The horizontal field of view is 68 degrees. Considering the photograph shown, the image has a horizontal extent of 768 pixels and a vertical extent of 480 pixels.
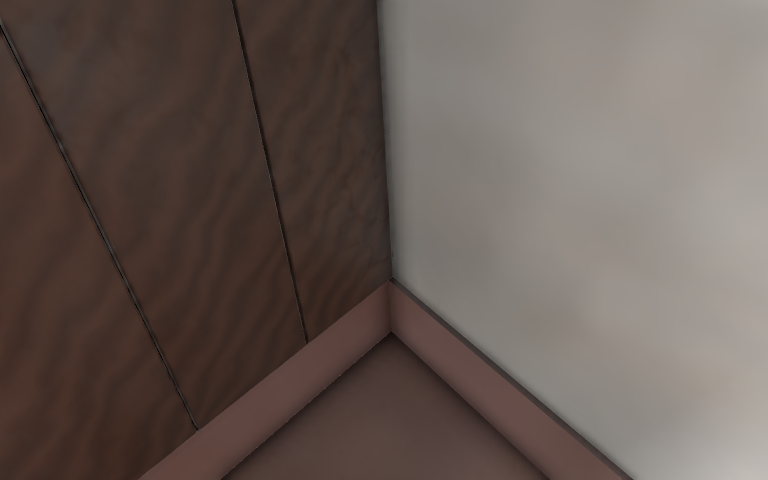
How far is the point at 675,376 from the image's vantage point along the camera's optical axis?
16.72 inches

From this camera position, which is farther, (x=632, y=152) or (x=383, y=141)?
(x=383, y=141)

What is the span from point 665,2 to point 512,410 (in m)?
0.444

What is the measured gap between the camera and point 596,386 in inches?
19.82

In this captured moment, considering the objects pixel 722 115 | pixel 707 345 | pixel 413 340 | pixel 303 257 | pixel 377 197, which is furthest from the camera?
pixel 413 340

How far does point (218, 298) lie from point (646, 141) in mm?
371

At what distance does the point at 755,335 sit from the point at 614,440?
202 millimetres

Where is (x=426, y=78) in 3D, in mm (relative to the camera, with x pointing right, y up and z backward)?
(37, 142, -504)

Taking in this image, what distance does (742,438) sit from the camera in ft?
1.313

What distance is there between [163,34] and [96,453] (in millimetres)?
352

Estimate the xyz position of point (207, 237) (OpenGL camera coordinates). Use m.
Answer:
(-0.148, 0.002, -0.481)

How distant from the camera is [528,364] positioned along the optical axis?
57.4 cm

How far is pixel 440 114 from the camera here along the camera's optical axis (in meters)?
0.510

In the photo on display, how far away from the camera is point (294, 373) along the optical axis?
2.179 ft

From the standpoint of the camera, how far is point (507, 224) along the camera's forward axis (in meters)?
0.503

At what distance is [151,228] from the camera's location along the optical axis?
437 millimetres

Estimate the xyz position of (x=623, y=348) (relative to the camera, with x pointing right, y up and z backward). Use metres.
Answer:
(0.190, -0.086, -0.456)

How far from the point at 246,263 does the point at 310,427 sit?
262 millimetres

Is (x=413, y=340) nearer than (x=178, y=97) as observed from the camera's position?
No

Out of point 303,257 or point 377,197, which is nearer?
point 303,257

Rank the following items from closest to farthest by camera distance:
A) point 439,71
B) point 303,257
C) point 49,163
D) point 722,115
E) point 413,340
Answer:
point 722,115 < point 49,163 < point 439,71 < point 303,257 < point 413,340

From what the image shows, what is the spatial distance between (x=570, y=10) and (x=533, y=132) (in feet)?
0.311

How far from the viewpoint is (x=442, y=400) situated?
2.323 feet
